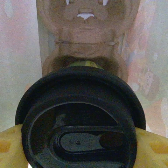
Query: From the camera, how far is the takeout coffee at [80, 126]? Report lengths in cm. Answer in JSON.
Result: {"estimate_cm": 7.7}
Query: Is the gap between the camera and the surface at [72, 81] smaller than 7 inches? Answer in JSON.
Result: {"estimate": true}
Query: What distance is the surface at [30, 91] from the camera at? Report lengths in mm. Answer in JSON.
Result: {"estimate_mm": 81}
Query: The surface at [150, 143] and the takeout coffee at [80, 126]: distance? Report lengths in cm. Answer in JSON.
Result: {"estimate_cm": 3.7}
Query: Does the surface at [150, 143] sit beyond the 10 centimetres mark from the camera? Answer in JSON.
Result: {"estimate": false}
